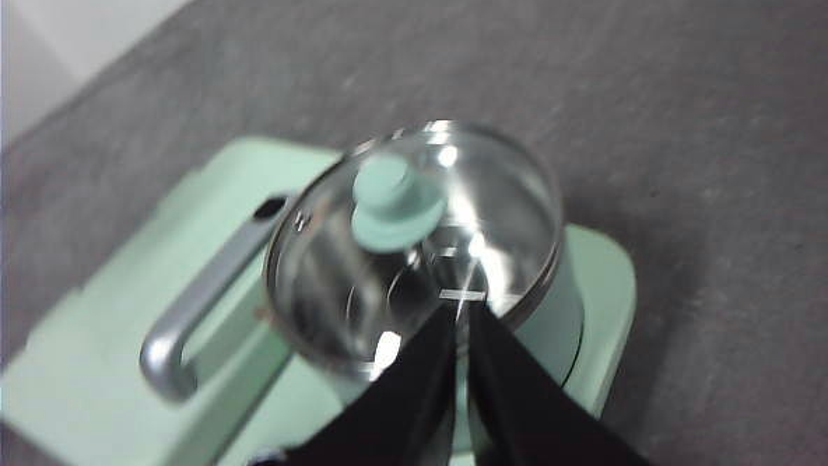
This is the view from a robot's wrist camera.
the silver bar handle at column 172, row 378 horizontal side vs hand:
left
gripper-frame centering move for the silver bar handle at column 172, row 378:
left: 15.3 centimeters; down: 15.3 centimeters
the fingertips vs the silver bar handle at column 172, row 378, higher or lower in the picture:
higher
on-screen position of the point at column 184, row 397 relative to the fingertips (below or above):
below
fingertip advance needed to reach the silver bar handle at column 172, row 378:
17.3 centimeters
